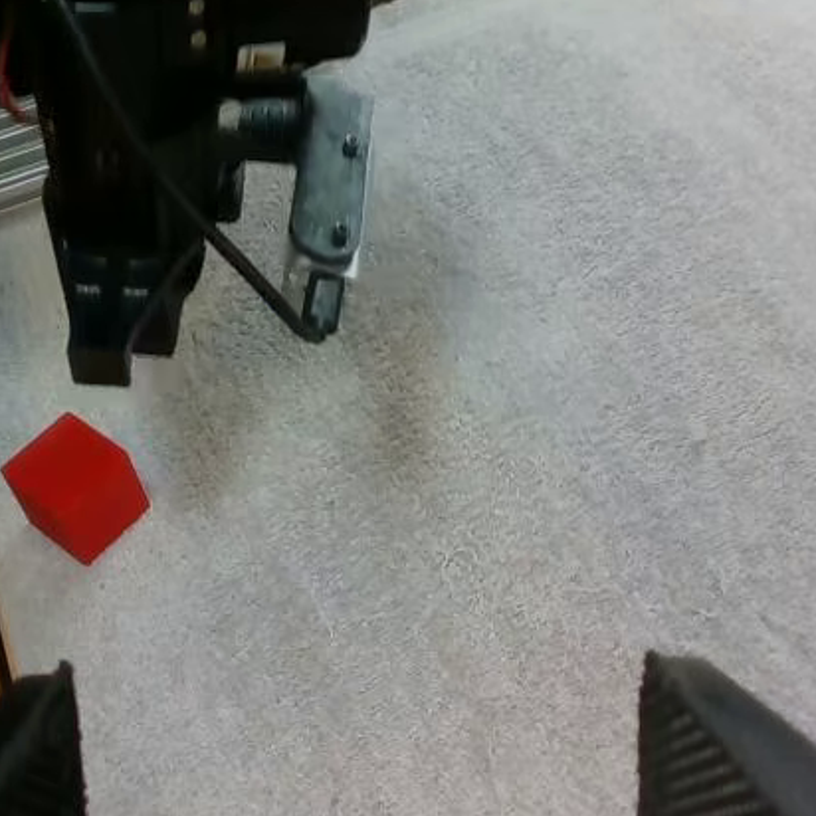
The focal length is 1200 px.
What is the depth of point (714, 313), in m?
0.548
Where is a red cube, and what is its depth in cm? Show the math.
Position in the image: (76, 488)
Edges: (34, 438), (121, 533)
Span in the image = sqrt((121 - 34)^2 + (533 - 438)^2) = 129 px
True span ≈ 5.4 cm
Distance from the camera = focal length * true span / span in the image = 1200 * 5.4 / 129 = 50.2 cm
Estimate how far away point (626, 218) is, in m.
0.594
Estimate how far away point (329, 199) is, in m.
0.382
